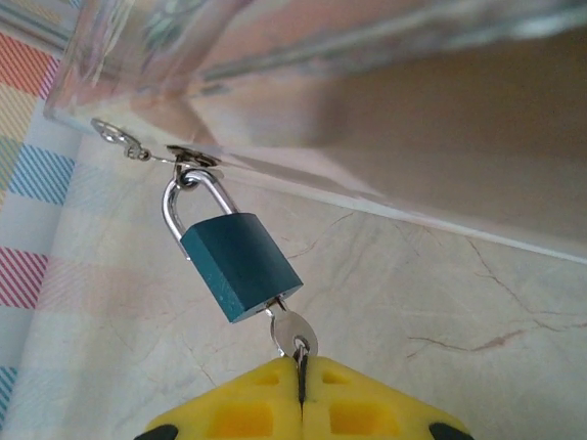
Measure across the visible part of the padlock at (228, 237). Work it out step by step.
Actual size ≈ 2.0 cm
Edges: (192, 262), (257, 219)
Size in pixels = √((257 - 192)² + (262 - 219)²) = 78 px
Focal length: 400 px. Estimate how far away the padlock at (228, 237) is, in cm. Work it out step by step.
Distance = focal length · actual size / size in pixels = 400 · 2.0 / 78 = 10.3 cm
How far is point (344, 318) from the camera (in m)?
0.130
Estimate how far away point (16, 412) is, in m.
0.495
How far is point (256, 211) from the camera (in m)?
0.188
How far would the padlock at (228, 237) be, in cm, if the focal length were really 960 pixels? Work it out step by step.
Distance = focal length · actual size / size in pixels = 960 · 2.0 / 78 = 24.6 cm
